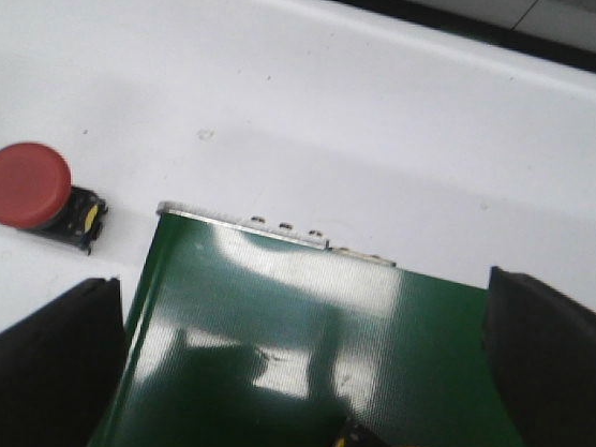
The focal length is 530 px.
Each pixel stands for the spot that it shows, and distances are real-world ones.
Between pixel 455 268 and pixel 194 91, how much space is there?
0.20 metres

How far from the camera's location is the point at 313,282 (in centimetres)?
24.1

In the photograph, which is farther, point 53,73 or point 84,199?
point 53,73

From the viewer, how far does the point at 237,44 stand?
34.5 cm

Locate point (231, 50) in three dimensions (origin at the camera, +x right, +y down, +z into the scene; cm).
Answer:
(-4.4, -11.4, 34.3)

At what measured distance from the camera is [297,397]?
0.748 ft

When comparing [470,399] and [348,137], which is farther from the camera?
[348,137]

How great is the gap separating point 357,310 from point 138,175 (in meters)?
0.16

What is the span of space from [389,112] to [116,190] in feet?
0.59

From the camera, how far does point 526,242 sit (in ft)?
1.10

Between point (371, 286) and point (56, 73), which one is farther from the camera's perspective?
point (56, 73)

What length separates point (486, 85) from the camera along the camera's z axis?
359 millimetres

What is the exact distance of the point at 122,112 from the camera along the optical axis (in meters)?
0.32

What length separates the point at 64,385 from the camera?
0.09 meters

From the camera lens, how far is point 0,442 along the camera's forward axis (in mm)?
70

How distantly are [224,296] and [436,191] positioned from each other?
0.17 meters

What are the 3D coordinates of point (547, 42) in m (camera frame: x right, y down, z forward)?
(0.175, -0.127, 0.364)

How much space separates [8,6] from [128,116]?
10.7 cm

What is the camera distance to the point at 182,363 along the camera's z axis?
0.23m

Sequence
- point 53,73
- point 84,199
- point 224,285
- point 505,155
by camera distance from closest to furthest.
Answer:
1. point 224,285
2. point 84,199
3. point 53,73
4. point 505,155

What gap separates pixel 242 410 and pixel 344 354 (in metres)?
0.05

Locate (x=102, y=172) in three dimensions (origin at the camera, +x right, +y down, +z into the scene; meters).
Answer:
(-0.115, -0.030, 0.312)

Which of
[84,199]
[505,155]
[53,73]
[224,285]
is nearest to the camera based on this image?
[224,285]
